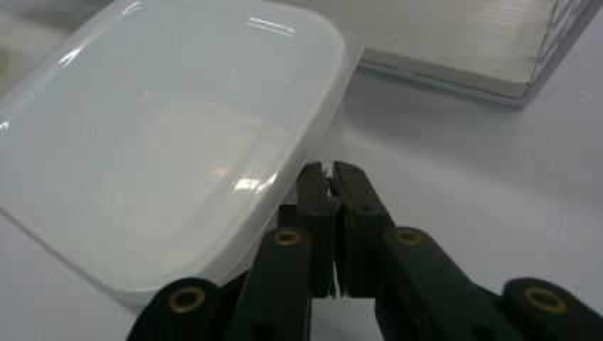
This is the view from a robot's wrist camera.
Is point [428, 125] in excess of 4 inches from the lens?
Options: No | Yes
Yes
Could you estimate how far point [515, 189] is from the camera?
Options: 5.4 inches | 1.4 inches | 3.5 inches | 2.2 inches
5.4 inches
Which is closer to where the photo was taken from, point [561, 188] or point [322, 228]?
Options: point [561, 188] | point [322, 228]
point [322, 228]
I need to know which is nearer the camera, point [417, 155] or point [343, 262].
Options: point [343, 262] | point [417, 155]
point [343, 262]
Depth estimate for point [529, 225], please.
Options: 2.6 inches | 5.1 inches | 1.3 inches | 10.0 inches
5.1 inches
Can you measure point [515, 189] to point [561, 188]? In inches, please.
0.7 inches
